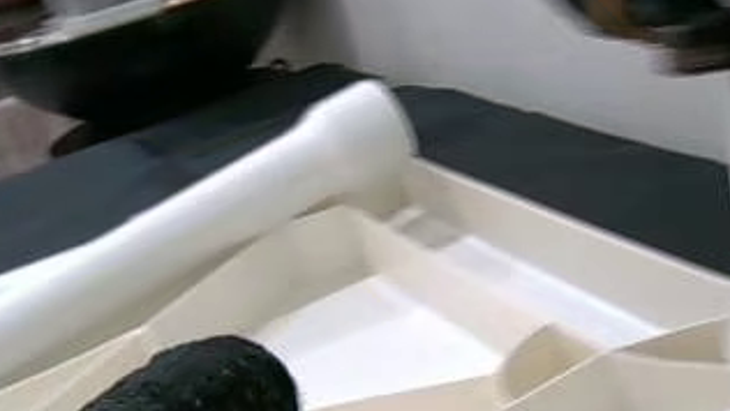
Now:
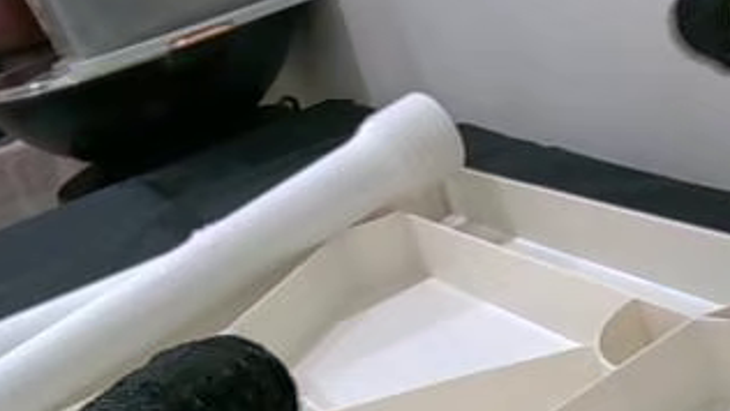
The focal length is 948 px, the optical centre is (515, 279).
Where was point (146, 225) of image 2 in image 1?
[133, 183]
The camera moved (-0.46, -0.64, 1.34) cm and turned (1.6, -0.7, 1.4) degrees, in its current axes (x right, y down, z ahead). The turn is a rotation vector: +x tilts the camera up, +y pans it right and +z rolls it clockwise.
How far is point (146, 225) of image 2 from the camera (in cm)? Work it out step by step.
Match in image 1: (133, 183)
Lens distortion: small
With the camera's turn undone = (133, 183) rotated by (-1.6, 0.7, -1.4) degrees = (145, 219)
Parallax in y = 219 − 225 = -6 px, too small to triangulate
Estimated depth ≈ 65.4 cm
